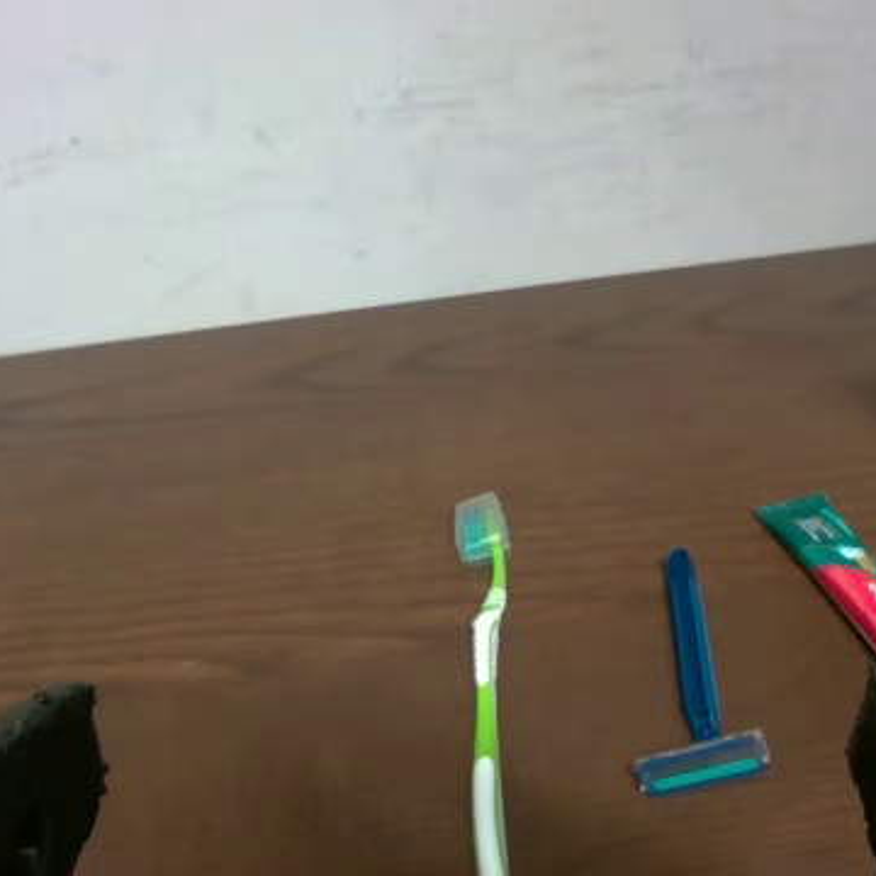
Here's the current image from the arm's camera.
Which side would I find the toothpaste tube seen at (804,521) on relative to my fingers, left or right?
To grasp the toothpaste tube seen at (804,521), the jaws have to slide right.
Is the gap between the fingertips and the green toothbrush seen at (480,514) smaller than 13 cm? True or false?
False.
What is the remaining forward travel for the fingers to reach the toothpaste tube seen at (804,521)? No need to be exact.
Along where the gripper points, the separation between its tips and the toothpaste tube seen at (804,521) is 23 cm.
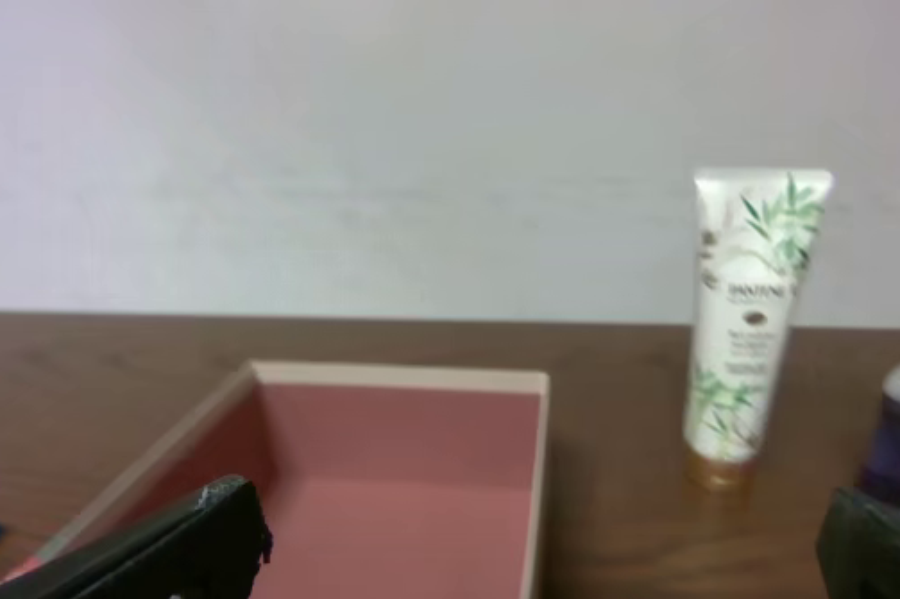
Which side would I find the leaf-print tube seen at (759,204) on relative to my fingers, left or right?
To grasp the leaf-print tube seen at (759,204), the jaws have to slide right.
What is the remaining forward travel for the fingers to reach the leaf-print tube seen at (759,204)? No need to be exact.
Along where the gripper points, the separation between its tips and the leaf-print tube seen at (759,204) is 25 cm.
